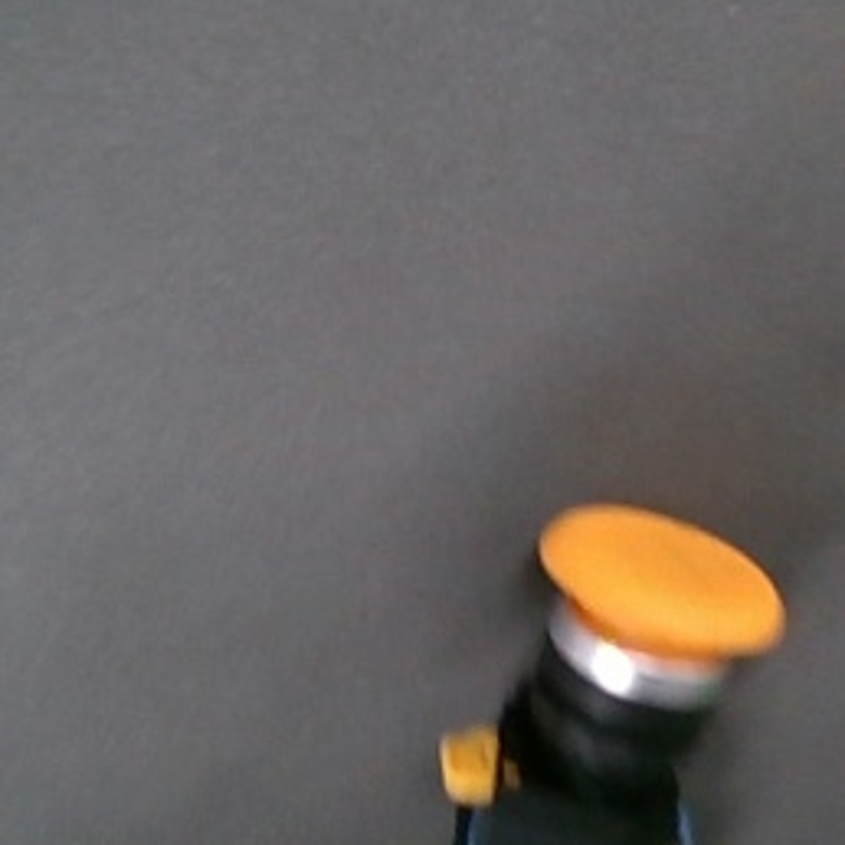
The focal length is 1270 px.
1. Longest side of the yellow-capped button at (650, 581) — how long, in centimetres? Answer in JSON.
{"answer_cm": 3.9}
